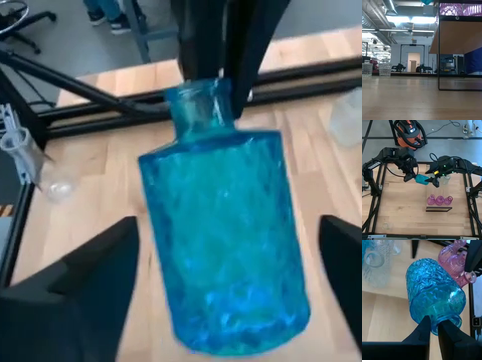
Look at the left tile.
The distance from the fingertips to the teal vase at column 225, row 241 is 0.008 metres.
